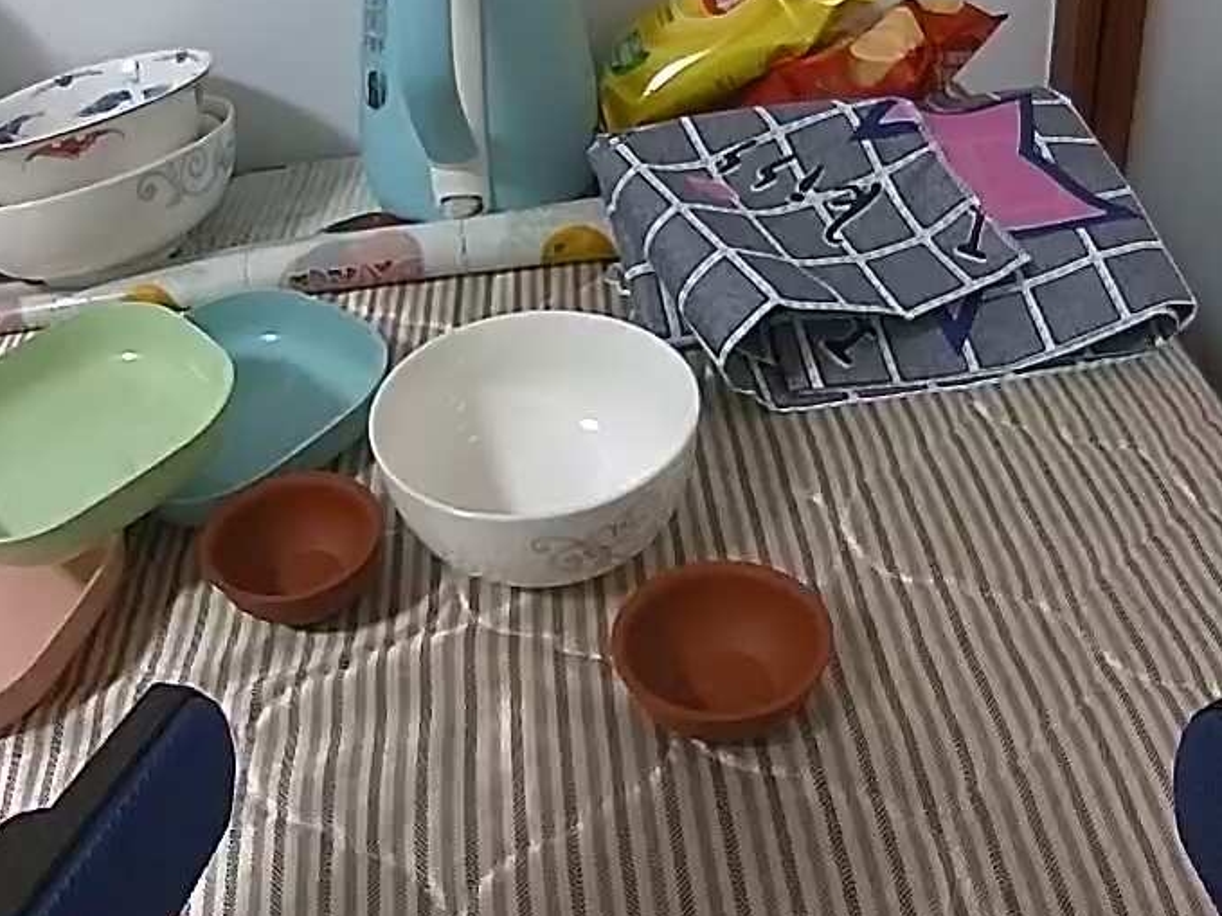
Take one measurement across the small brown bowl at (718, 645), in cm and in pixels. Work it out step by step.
Actual span ≈ 7.2 cm
Edges: (611, 651), (830, 651)
Span in pixels = 830 − 611 = 219 px
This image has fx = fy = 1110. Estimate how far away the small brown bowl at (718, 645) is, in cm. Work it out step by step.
Distance = focal length × actual span ÷ span in pixels = 1110 × 7.2 ÷ 219 = 36.5 cm
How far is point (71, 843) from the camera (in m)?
0.076
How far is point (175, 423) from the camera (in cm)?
42.7
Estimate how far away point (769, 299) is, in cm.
45.5
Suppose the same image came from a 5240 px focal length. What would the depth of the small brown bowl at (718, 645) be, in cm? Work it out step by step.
Distance = focal length × actual span ÷ span in pixels = 5240 × 7.2 ÷ 219 = 172.3 cm
